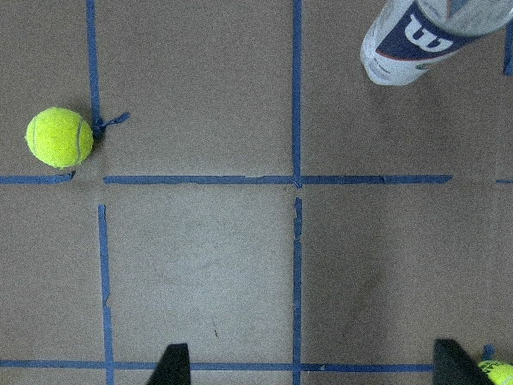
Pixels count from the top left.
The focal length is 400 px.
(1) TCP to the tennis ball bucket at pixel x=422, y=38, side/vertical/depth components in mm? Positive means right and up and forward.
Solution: [+93, +166, +144]
